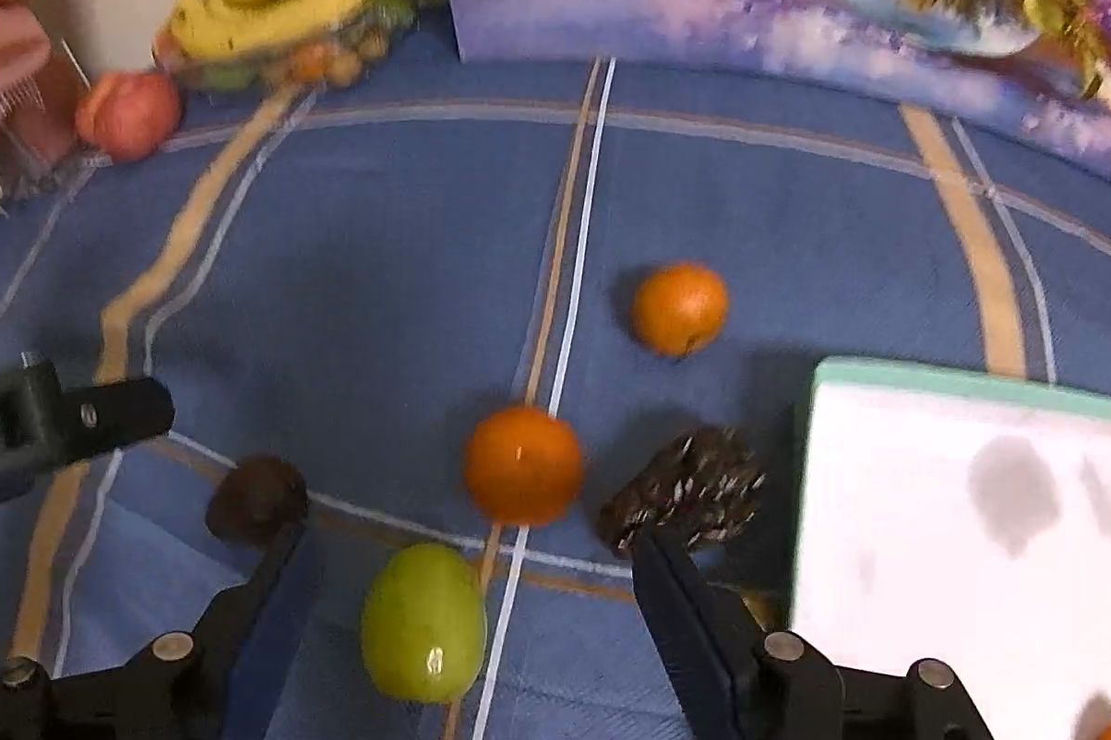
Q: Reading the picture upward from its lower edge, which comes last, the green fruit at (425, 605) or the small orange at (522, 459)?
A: the small orange
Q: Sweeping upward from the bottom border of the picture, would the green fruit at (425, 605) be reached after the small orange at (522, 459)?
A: no
